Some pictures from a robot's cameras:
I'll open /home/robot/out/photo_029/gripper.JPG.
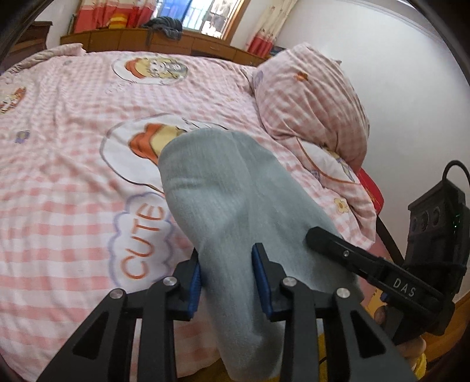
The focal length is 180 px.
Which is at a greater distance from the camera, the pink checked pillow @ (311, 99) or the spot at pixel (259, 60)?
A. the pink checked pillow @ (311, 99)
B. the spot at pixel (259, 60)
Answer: B.
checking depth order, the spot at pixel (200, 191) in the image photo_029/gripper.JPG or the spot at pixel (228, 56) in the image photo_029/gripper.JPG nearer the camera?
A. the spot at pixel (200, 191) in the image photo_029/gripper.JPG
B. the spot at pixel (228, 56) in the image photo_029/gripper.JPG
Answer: A.
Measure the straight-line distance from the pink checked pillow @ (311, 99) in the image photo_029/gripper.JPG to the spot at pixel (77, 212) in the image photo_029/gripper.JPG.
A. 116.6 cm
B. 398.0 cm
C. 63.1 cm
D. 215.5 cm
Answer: C.
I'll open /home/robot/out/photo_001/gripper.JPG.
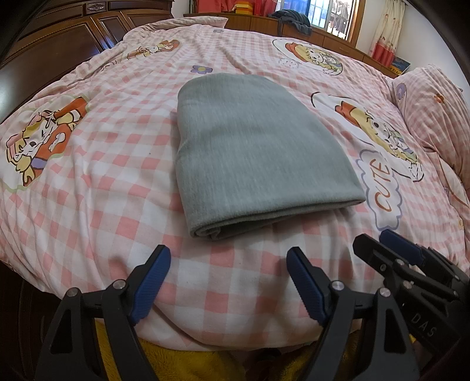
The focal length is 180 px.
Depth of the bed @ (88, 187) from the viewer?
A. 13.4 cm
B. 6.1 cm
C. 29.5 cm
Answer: A.
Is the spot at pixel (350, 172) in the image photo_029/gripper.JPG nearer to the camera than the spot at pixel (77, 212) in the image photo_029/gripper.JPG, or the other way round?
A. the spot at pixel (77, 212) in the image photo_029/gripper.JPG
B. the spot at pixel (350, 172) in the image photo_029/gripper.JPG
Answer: A.
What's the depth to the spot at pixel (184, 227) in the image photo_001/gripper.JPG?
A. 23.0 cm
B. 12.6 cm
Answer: B.
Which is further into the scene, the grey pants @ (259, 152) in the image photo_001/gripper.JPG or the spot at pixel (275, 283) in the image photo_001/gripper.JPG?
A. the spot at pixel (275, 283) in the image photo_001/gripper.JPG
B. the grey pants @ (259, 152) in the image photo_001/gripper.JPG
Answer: B.
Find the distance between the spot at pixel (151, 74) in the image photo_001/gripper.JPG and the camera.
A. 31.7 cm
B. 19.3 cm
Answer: A.
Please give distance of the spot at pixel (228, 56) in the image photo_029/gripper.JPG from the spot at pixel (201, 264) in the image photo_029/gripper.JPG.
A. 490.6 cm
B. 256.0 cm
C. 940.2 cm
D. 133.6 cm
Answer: B.
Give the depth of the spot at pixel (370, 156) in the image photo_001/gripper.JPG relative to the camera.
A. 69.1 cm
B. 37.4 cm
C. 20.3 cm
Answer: C.
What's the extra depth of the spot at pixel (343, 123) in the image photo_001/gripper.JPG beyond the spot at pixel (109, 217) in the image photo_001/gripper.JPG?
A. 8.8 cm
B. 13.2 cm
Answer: B.
